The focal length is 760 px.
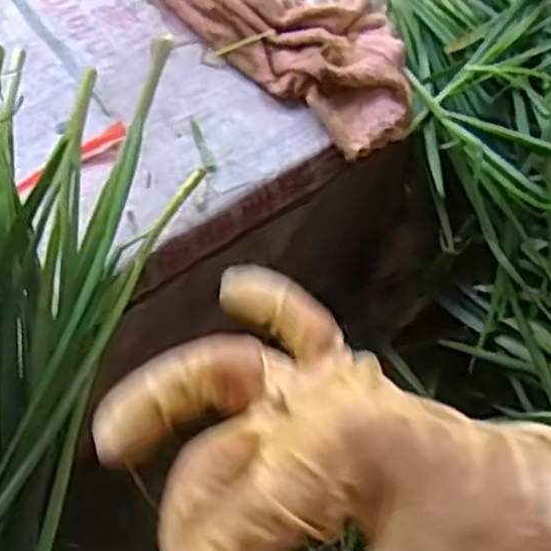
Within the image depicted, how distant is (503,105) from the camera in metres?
0.596

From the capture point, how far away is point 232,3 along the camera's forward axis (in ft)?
1.943

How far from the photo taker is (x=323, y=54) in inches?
22.32

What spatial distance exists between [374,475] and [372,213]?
53.3 centimetres

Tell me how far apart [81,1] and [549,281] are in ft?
1.399

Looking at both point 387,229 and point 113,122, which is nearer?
point 113,122

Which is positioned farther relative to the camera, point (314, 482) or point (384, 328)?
point (384, 328)

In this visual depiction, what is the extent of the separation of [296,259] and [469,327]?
0.602 feet

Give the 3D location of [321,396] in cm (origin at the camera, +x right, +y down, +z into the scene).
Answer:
(1.3, 3.4, 21.1)

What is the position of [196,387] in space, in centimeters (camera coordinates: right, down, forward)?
(-2.5, 3.5, 23.3)

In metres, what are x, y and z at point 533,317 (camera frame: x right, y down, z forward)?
(0.193, 0.032, 0.569)

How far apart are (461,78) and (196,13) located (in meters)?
0.211

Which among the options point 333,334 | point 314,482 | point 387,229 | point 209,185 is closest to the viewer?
point 314,482

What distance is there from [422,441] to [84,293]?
0.560 ft

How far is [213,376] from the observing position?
23.4cm

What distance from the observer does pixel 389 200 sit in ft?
2.283

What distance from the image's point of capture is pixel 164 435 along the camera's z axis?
0.235m

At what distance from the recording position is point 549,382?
0.561m

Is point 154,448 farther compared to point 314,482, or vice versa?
point 154,448

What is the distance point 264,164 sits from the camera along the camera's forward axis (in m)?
0.554

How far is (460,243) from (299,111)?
16.6 cm

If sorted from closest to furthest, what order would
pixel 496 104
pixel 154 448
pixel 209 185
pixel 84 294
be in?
pixel 154 448 < pixel 84 294 < pixel 209 185 < pixel 496 104

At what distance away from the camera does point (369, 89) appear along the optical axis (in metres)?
0.571
